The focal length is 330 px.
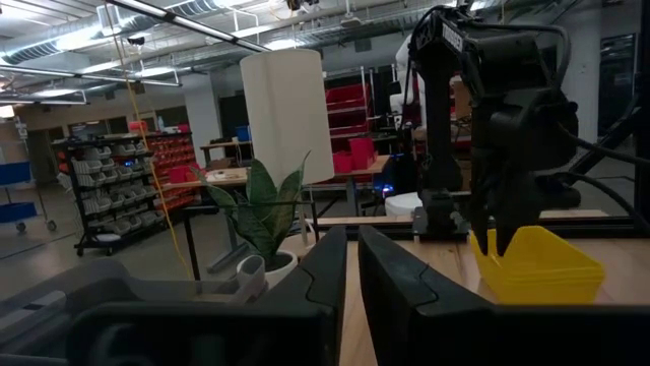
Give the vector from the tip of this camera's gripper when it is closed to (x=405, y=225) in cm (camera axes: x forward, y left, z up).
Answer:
(70.6, -18.4, -7.9)

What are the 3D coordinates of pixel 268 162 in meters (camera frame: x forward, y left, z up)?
(0.611, 0.109, 0.044)

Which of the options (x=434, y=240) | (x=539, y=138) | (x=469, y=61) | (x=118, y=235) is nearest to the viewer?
(x=539, y=138)

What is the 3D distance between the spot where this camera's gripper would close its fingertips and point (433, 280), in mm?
43

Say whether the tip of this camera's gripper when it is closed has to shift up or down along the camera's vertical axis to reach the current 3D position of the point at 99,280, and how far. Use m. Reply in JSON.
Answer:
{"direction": "down", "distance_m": 0.079}

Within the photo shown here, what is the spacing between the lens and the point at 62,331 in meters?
0.30

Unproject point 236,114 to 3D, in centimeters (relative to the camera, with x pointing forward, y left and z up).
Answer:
(479.4, 133.1, 104.1)

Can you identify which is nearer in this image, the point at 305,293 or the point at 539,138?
the point at 305,293

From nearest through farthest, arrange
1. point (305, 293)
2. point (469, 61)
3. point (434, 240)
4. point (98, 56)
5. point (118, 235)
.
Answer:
point (305, 293), point (469, 61), point (434, 240), point (118, 235), point (98, 56)

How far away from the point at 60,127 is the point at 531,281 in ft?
19.32

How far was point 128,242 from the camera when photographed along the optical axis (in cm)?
350.4

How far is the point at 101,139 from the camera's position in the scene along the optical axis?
3.45 m

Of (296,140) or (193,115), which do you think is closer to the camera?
(296,140)

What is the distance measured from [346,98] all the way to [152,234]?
8.724 ft

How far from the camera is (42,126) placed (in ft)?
14.98

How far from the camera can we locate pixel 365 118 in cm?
361.9

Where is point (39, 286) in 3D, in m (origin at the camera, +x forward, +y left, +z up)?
(0.295, 0.261, -0.091)

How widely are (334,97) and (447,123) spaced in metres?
3.23

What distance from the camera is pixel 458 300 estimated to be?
0.198 ft

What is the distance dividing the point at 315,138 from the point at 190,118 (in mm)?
4706

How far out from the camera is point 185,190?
3.59 m

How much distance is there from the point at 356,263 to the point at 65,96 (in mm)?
5641

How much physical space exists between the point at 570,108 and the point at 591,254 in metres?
0.42

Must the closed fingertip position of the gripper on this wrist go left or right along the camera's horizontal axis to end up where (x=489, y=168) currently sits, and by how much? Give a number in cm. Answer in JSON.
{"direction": "right", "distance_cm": 18.0}

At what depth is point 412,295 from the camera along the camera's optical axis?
0.208 feet

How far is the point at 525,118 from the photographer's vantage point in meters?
0.31

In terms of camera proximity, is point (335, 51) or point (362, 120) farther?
point (335, 51)
